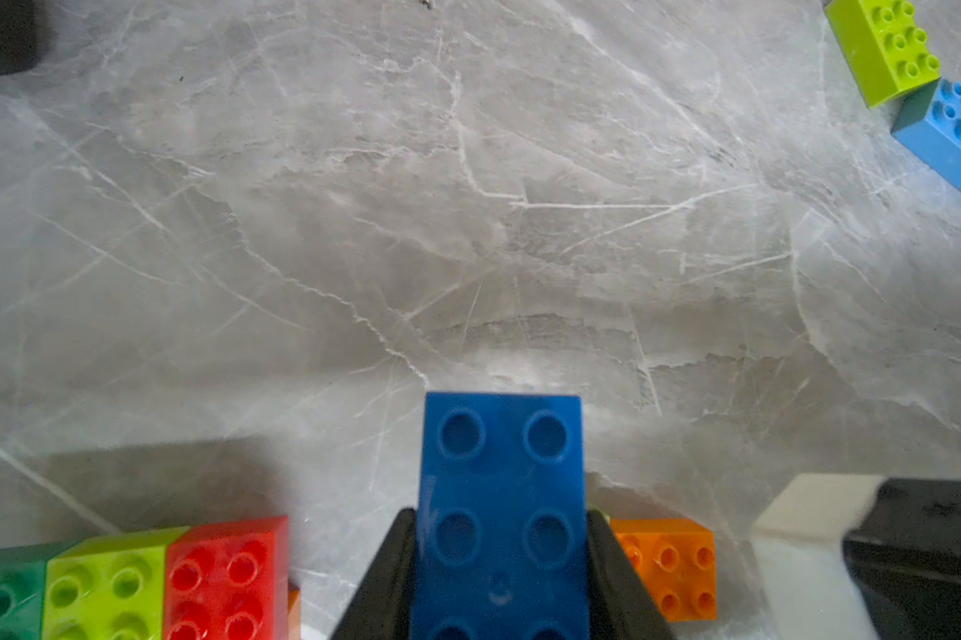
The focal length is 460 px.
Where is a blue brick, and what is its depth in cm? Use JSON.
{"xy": [502, 608], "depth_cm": 7.8}
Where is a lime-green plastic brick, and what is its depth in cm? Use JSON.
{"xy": [894, 64], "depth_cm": 25.3}
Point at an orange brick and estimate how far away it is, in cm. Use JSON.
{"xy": [669, 549], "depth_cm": 18.6}
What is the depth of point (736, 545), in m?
0.215
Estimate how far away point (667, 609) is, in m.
0.186
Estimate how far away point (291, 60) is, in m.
0.212
